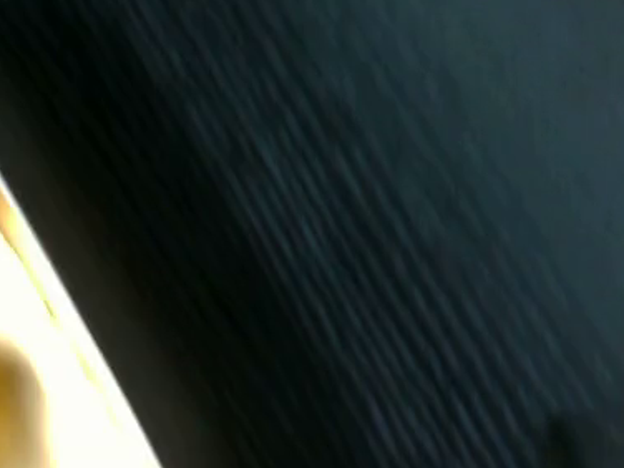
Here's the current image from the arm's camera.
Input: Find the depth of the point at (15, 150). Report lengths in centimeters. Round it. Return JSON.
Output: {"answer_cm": 21}
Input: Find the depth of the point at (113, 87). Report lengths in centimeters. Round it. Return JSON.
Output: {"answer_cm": 22}
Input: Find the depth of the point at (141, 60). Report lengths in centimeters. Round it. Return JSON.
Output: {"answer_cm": 22}
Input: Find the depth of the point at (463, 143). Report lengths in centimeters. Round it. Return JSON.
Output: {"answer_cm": 22}
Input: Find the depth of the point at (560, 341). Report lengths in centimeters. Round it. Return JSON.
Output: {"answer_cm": 22}
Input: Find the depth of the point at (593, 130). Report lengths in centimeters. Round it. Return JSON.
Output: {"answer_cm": 22}
